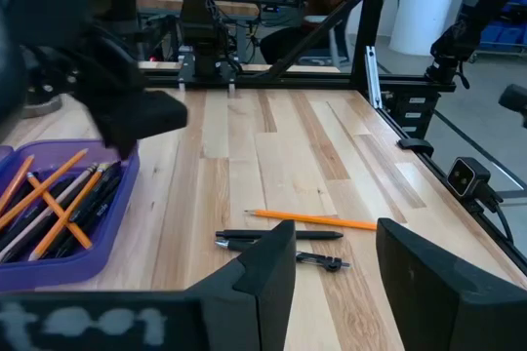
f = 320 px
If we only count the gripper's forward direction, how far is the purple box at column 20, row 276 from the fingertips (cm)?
12.5 centimeters
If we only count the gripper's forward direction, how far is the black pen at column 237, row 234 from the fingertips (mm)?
214 millimeters
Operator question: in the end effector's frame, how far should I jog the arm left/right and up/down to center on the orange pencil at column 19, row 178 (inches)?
14.1 inches left, then 2.8 inches down
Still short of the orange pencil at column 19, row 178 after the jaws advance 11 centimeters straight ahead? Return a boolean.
true
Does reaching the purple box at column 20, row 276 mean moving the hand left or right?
left
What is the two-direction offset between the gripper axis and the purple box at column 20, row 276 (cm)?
25.8 centimeters left, then 11.4 centimeters down
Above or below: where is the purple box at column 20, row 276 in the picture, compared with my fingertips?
below
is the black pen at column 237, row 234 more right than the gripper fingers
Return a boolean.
false
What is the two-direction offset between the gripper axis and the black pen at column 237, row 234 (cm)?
9.3 centimeters left, then 12.4 centimeters down
